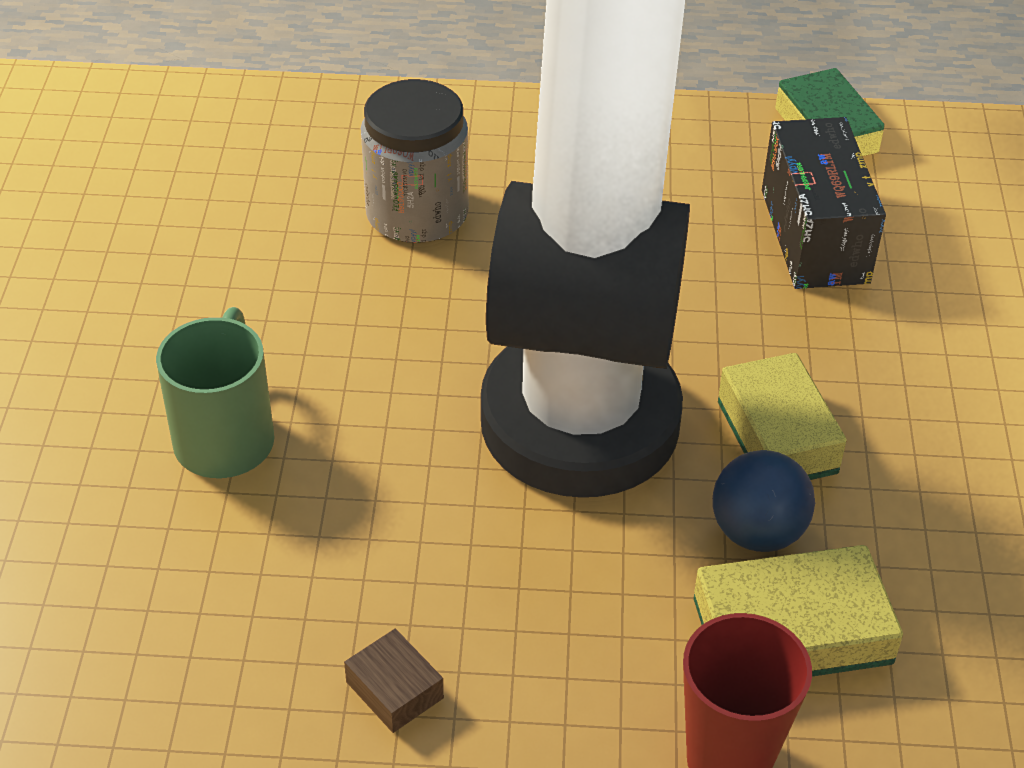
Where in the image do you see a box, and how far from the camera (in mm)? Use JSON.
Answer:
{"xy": [822, 203], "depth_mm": 1277}

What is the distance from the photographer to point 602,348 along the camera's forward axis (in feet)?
3.564

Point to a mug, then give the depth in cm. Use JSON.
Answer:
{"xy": [218, 416], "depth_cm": 113.3}

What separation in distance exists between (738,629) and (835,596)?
115 millimetres

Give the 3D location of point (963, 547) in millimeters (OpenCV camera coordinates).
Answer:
(301, 109, 1144)

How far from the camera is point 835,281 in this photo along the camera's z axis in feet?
4.314

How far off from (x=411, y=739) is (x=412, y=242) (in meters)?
0.448

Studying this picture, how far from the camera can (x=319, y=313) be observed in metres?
1.291

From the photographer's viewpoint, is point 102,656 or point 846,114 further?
point 846,114

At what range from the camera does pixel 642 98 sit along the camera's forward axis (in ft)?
3.312

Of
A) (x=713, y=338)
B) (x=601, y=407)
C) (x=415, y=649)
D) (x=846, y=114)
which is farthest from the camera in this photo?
(x=846, y=114)

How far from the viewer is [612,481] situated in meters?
1.157

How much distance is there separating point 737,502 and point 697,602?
0.069 metres

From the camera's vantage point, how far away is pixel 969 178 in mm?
1412

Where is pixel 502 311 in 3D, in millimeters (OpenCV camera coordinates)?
(-6, -45, 1077)

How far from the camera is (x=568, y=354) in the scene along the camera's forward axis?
3.644ft

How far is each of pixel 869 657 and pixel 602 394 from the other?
0.240m

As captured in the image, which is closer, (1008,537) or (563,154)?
(563,154)

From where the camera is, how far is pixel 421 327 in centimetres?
128.2
